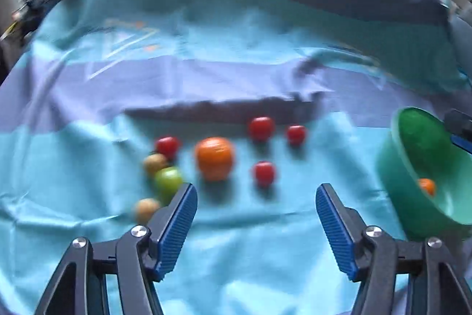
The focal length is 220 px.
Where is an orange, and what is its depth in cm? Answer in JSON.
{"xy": [215, 152], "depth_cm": 21.6}
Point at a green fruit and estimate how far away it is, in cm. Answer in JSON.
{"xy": [168, 180], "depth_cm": 19.4}
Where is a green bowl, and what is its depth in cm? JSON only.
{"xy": [418, 149], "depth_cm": 32.5}
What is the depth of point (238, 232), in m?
0.203
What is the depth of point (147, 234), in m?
0.071
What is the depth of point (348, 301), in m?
0.148
